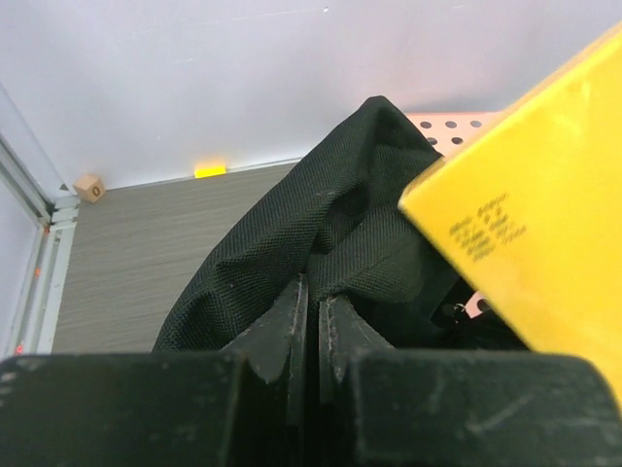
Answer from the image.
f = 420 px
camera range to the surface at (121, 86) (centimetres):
58.6
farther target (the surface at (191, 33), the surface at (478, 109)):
surface at (478, 109)
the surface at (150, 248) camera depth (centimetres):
61.0
